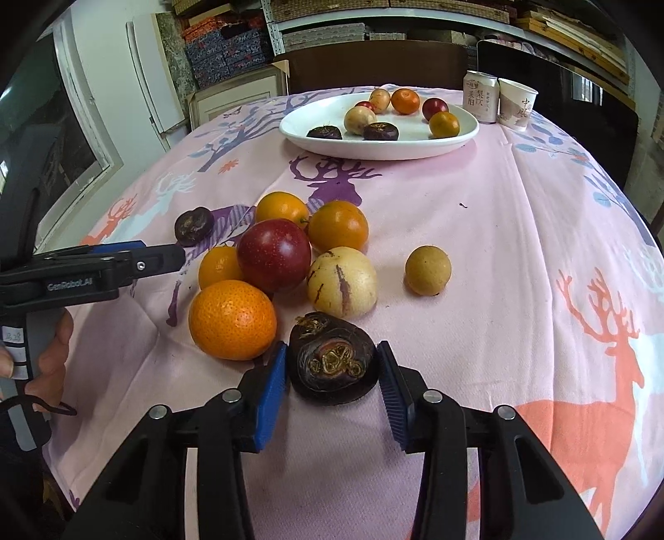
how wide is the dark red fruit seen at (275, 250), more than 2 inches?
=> no
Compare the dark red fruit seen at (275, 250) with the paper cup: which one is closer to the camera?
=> the dark red fruit
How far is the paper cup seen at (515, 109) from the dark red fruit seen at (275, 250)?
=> 17 inches
